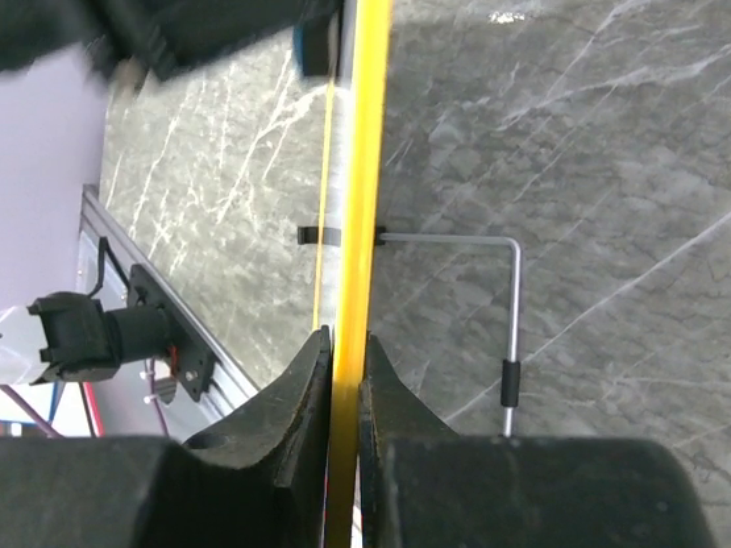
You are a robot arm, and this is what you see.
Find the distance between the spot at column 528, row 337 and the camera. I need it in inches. 11.6 inches
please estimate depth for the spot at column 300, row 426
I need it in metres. 0.084 metres
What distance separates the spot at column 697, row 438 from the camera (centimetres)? 24.0 centimetres
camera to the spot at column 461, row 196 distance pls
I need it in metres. 0.316 metres
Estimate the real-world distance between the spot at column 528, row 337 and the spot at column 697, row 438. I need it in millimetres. 93 millimetres
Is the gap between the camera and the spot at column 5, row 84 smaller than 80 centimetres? yes
